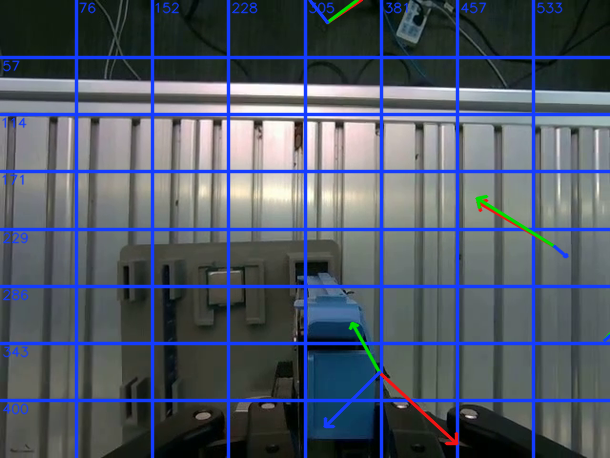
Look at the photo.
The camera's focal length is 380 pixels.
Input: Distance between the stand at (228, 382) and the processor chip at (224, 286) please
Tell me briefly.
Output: Looks like 9.1 centimeters.
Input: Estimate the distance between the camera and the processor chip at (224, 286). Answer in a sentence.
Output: It's roughly 34.7 centimeters from the lens.
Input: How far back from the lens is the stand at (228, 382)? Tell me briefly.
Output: Approximately 35.5 centimeters.
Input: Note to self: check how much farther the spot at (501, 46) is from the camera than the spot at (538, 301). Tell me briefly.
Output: By about 88.3 centimeters.
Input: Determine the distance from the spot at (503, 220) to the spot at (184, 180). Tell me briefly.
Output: Looks like 31.8 centimeters.
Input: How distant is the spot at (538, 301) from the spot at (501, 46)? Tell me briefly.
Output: Estimated: 120.5 centimeters.
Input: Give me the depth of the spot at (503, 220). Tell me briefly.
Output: Roughly 37.5 centimeters.
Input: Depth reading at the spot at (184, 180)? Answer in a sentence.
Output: The depth is 36.9 centimeters.
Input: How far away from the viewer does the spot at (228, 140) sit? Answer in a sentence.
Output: The spot at (228, 140) sits about 37.0 centimeters away.
